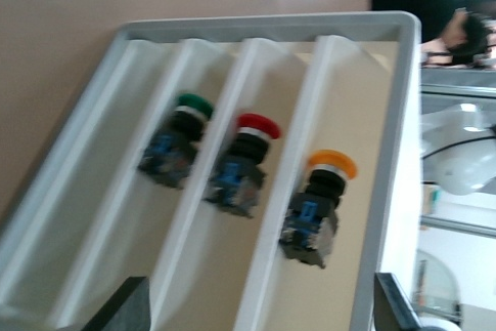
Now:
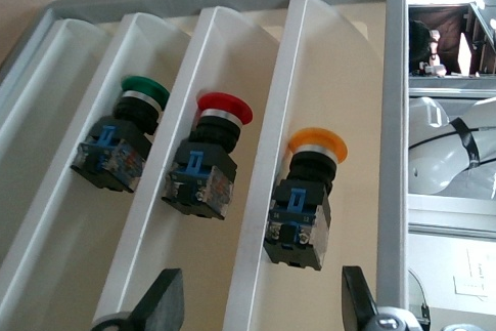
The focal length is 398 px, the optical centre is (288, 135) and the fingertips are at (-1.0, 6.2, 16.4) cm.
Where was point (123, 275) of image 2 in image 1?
[169, 259]
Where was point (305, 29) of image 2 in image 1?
[328, 63]
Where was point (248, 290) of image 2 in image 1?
[260, 280]
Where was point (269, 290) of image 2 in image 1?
[283, 280]
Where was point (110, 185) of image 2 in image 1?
[164, 182]
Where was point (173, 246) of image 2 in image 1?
[211, 236]
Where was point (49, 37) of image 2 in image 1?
[122, 55]
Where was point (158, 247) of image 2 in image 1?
[199, 236]
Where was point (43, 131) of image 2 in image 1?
[114, 132]
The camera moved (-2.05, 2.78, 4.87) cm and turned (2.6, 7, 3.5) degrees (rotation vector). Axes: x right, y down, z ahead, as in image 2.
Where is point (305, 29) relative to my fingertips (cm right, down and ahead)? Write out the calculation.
Same point in image 1: (328, 63)
Lens distortion: small
With the camera's turn undone = (328, 63) rotated by (-2.6, -7, -3.5) degrees = (275, 81)
Parallax in y = 81 - 29 = 52 px
Pixels from centre = 81 - 135 = -54 px
Depth = (focal length * move down - pixels from centre * move ahead) / parallax = (398 * 2.78 - (-54) * 4.87) / 52 = (1106.44 - (-262.98)) / 52 = 1369.42 / 52 = 26.3 cm
Right of the camera = (x - centre x) * depth / focal length = (305 - 288) * 26.3 / 398 = 1.1 cm
Down from the camera = (y - centre y) * depth / focal length = (29 - 135) * 26.3 / 398 = -7.0 cm
From the fingertips = (right, down, depth) - fingertips = (1.1, -7.0, 26.3) - (-1.0, 6.2, 16.4) = (2.1, -13.2, 9.9) cm
Between the fingers? no
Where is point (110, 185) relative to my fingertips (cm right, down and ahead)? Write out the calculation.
Same point in image 1: (164, 182)
Lens distortion: small
With the camera's turn undone = (164, 182) rotated by (-2.6, -7, -3.5) degrees = (111, 213)
Parallax in y = 213 - 185 = 28 px
Pixels from centre = 213 - 135 = 78 px
Depth = (focal length * move down - pixels from centre * move ahead) / parallax = (398 * 2.78 - 78 * 4.87) / 28 = (1106.44 - 379.86) / 28 = 726.58 / 28 = 25.9 cm
Right of the camera = (x - centre x) * depth / focal length = (110 - 288) * 25.9 / 398 = -11.6 cm
Down from the camera = (y - centre y) * depth / focal length = (185 - 135) * 25.9 / 398 = 3.3 cm
From the fingertips = (right, down, depth) - fingertips = (-11.6, 3.3, 25.9) - (-1.0, 6.2, 16.4) = (-10.6, -2.9, 9.5) cm
Between the fingers? no
